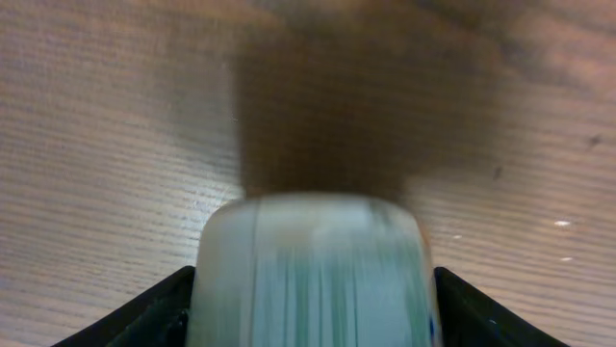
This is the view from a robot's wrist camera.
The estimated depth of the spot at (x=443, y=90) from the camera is 12 cm.
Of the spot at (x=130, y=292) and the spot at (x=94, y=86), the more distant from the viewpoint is the spot at (x=130, y=292).
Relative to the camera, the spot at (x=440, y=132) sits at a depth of 12 cm.
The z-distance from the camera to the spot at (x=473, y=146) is 12 cm.
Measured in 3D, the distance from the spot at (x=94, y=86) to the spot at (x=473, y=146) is 15 cm.
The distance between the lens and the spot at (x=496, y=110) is 12 cm.
